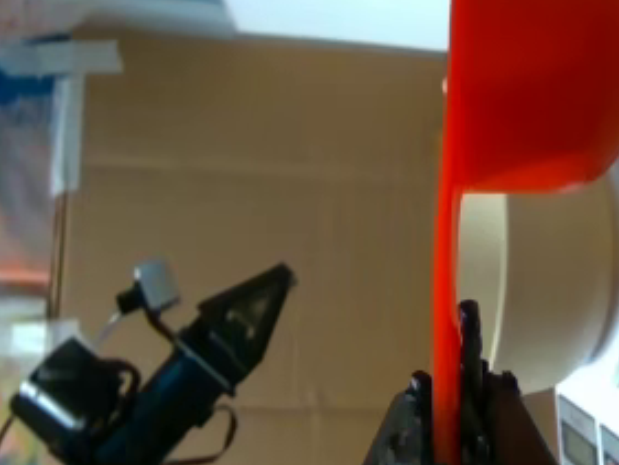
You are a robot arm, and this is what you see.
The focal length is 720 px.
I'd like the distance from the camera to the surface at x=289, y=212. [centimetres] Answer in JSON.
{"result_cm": 119.1}
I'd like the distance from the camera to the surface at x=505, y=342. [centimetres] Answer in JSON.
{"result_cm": 33.1}
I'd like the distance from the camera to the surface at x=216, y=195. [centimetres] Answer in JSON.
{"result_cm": 119.8}
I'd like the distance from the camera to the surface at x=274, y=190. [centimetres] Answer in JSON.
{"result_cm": 119.1}
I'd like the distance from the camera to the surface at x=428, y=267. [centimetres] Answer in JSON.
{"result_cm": 118.5}
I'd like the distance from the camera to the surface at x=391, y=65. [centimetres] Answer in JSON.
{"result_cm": 117.1}
